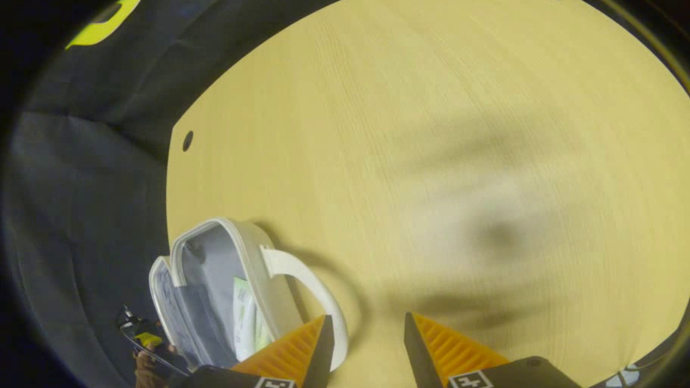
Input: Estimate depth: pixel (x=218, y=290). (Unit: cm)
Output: ~22.1 cm.
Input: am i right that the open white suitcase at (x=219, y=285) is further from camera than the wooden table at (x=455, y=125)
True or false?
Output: True.
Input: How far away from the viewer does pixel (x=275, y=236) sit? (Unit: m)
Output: ~0.206 m.
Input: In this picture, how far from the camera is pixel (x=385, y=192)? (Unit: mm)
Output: ~160 mm.
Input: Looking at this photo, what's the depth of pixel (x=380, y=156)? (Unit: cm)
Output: ~16.7 cm.
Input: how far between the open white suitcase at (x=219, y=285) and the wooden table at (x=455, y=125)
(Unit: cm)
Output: ~27.9 cm.
